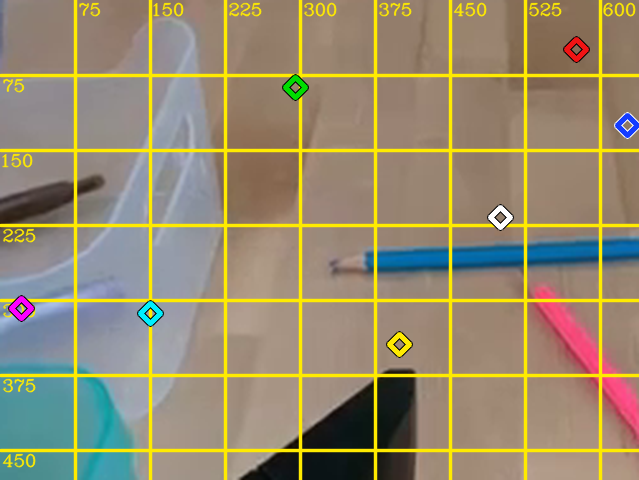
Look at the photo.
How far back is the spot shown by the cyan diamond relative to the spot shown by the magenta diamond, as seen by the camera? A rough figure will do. Roughly 4 centimeters.
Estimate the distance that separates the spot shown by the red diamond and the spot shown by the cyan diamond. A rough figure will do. Roughly 27 centimeters.
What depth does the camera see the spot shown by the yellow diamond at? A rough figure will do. Roughly 29 centimeters.
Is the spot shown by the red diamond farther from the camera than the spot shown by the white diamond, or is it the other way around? The spot shown by the red diamond.
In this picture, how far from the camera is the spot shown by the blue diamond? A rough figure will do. Roughly 37 centimeters.
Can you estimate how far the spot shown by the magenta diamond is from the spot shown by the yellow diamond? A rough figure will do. Roughly 12 centimeters.
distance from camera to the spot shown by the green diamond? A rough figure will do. Roughly 42 centimeters.
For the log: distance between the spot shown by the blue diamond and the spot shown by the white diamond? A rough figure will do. Roughly 9 centimeters.
